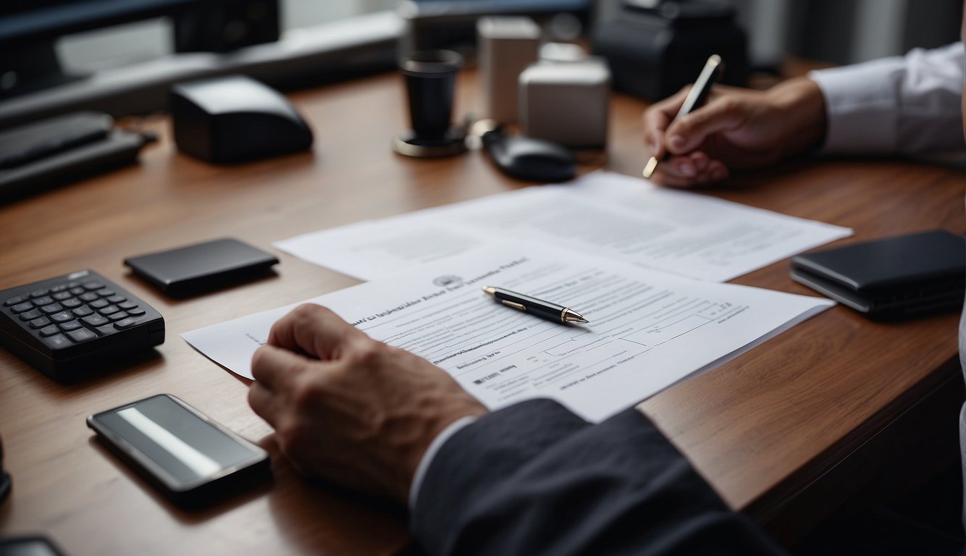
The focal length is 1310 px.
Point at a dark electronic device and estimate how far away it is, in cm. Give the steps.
Position in the image: (179, 450)
Edges: (91, 415), (265, 477)
Size in the image = √((265 − 91)² + (477 − 415)²) = 185 px
True size ≈ 8.8 cm
Distance from the camera = focal length × true size ÷ size in the image = 1310 × 8.8 ÷ 185 = 62.3 cm
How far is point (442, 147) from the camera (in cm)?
102.7
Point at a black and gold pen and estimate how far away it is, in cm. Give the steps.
Position in the image: (691, 101)
Edges: (645, 177), (720, 56)
Size in the image = √((720 − 645)² + (177 − 56)²) = 142 px
True size ≈ 10.4 cm
Distance from the camera = focal length × true size ÷ size in the image = 1310 × 10.4 ÷ 142 = 95.9 cm
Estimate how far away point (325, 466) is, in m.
0.62
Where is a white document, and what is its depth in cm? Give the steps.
Position in the image: (544, 350)
Edges: (182, 335), (829, 306)
Size in the image = √((829 − 182)² + (335 − 306)²) = 648 px
True size ≈ 36.0 cm
Distance from the camera = focal length × true size ÷ size in the image = 1310 × 36.0 ÷ 648 = 72.8 cm
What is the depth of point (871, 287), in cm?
74.8
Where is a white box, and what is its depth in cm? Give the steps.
Position in the image: (505, 62)
Edges: (497, 120), (510, 17)
Size in the image = √((510 − 497)² + (120 − 17)²) = 104 px
True size ≈ 8.7 cm
Distance from the camera = focal length × true size ÷ size in the image = 1310 × 8.7 ÷ 104 = 109.6 cm
